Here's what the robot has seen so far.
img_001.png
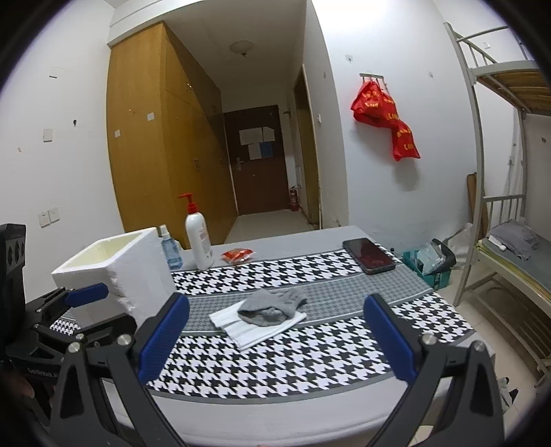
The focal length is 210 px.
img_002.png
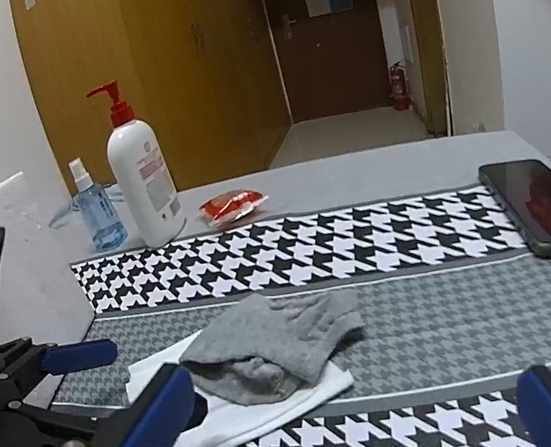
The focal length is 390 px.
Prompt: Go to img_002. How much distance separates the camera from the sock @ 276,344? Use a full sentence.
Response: In camera coordinates, the sock @ 276,344 has a depth of 22.5 cm.

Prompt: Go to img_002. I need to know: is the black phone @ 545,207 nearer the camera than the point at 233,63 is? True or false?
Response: True.

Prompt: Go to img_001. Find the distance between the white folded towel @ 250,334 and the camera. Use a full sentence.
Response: The camera is separated from the white folded towel @ 250,334 by 29.5 cm.

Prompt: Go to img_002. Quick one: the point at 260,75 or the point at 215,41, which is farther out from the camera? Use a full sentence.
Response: Between the point at 260,75 and the point at 215,41, the one that lies farther from the camera is the point at 260,75.

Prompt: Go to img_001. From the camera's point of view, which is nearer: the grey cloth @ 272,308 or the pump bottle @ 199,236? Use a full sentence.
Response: From the camera's viewpoint, the closer of the grey cloth @ 272,308 and the pump bottle @ 199,236 is the grey cloth.

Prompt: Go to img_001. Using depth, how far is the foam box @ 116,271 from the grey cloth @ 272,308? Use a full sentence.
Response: A string stretched from the foam box @ 116,271 to the grey cloth @ 272,308 would measure 23.7 cm.

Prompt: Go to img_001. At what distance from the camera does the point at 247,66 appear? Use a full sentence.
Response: Measured from the camera, the point at 247,66 is 246.3 cm away.

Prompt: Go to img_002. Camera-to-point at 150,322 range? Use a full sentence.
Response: The z-distance from the camera to the point at 150,322 is 32.7 cm.

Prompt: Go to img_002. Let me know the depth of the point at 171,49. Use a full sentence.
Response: The point at 171,49 lies at roughly 166.0 cm from the camera.

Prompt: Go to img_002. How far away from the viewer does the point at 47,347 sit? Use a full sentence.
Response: From where the picture was taken, the point at 47,347 is about 21.7 cm away.

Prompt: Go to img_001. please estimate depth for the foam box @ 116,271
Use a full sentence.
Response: Seen from the camera, the foam box @ 116,271 lies at a depth of 22.5 cm.

